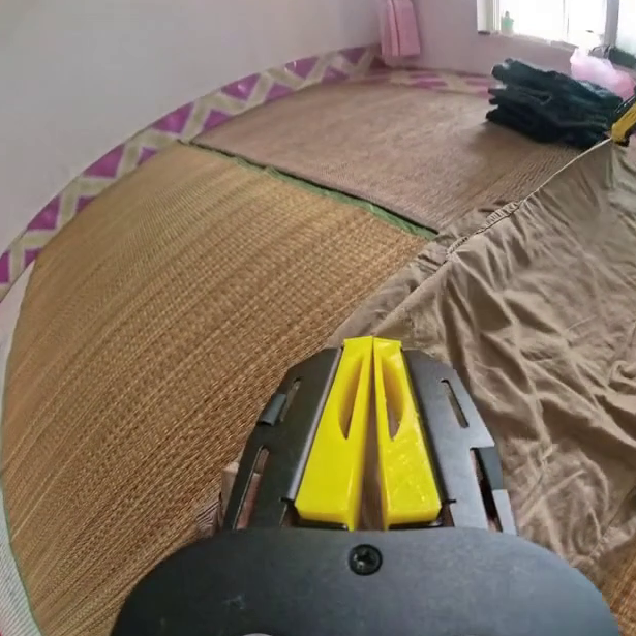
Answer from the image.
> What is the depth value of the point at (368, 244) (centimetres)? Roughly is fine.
~56 cm
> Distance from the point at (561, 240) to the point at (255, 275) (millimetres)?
~624 mm
